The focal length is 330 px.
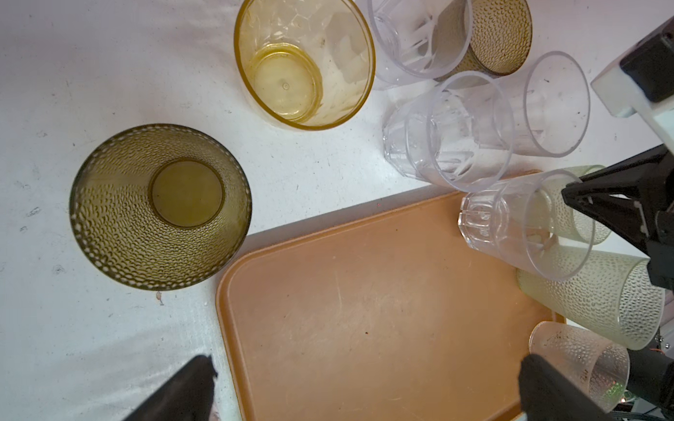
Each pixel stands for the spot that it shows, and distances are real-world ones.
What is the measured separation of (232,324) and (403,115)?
8.41 inches

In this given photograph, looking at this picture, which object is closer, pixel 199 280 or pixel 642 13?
pixel 199 280

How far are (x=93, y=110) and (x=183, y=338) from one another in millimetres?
166

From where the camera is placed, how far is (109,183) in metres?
0.183

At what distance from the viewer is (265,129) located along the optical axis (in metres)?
0.270

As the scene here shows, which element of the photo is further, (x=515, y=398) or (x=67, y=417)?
(x=515, y=398)

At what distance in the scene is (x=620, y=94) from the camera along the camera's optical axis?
173 millimetres

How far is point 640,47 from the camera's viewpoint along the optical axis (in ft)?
0.515

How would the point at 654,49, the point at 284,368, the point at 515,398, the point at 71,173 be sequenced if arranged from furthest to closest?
the point at 515,398, the point at 284,368, the point at 71,173, the point at 654,49

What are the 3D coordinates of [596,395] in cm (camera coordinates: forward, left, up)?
(32.5, -27.0, -18.0)

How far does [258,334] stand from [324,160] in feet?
0.482

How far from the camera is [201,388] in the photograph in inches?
3.93

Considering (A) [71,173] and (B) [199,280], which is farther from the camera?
(A) [71,173]

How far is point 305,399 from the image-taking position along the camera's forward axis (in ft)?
0.996

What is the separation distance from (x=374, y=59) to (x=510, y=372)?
37.9cm

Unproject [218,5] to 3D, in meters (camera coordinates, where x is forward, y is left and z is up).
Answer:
(0.250, 0.089, 0.146)

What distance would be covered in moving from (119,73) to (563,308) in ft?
1.426

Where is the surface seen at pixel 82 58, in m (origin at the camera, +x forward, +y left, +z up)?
(0.229, 0.168, 0.095)

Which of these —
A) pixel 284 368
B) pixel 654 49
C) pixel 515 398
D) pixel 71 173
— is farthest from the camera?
pixel 515 398

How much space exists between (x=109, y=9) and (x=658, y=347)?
77.7cm

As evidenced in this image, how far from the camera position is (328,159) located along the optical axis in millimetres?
290

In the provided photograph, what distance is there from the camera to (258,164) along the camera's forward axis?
0.272 m

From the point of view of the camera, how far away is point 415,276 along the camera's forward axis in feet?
1.076
